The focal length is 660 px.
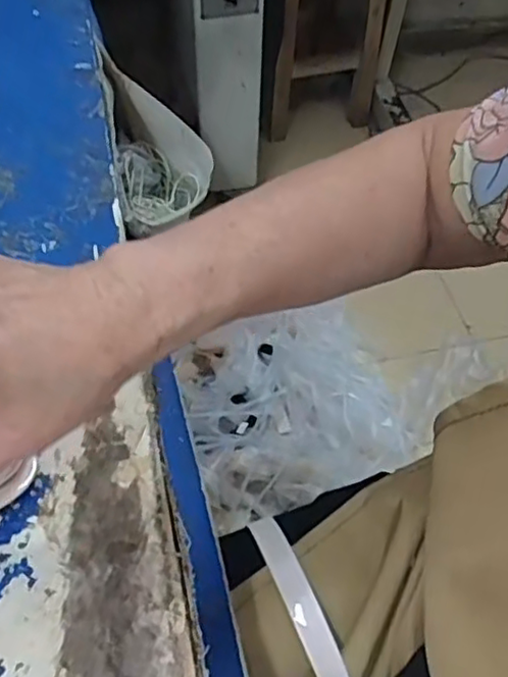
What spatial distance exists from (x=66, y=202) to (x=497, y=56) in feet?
5.249

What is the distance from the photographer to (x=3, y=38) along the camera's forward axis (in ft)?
2.032

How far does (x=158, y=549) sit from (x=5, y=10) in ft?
1.836

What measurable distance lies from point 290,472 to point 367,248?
2.426ft

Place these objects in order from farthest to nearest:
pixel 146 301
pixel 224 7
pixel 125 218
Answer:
pixel 224 7 → pixel 125 218 → pixel 146 301

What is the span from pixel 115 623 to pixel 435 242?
26.4 centimetres

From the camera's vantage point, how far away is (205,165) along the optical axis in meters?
0.637

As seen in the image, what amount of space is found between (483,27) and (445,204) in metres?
1.544

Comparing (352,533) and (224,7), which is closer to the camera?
(352,533)

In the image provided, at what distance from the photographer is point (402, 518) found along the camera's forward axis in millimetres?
450

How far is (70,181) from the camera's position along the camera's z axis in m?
0.511

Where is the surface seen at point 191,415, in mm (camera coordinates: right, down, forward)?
(-102, 125, 1065)

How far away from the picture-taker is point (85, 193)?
50.5cm

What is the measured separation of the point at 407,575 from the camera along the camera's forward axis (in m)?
0.435

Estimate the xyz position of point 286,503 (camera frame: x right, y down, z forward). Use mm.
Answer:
(50, 259, 1040)

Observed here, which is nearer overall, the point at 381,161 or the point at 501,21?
the point at 381,161

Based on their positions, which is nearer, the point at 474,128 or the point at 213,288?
the point at 213,288

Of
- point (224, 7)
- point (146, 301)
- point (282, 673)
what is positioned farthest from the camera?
point (224, 7)

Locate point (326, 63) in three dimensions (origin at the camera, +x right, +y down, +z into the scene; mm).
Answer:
(157, -594, 1430)

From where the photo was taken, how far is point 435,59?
66.17 inches

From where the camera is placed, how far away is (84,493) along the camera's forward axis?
371 mm

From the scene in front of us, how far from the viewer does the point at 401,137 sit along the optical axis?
0.359m

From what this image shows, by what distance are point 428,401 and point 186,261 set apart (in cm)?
94.5
